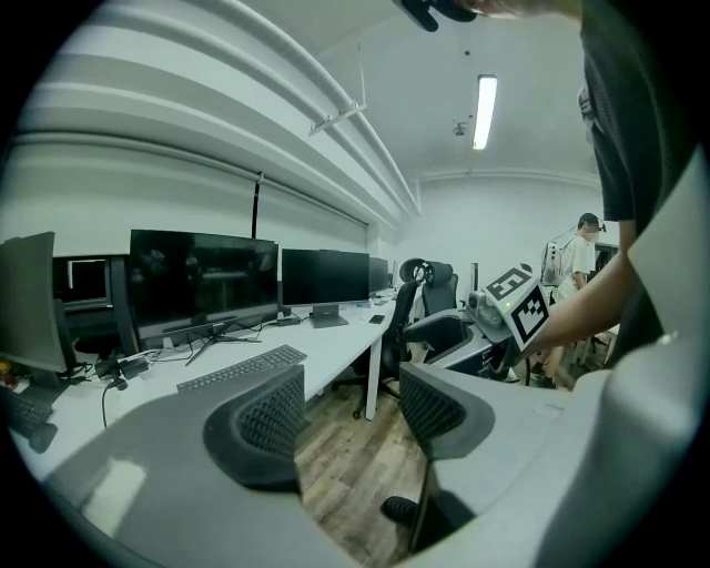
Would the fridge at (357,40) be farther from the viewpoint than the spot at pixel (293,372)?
No fridge in view
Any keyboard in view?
Yes
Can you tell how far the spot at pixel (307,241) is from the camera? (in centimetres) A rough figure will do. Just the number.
154
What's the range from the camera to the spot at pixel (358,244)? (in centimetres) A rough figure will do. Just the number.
237
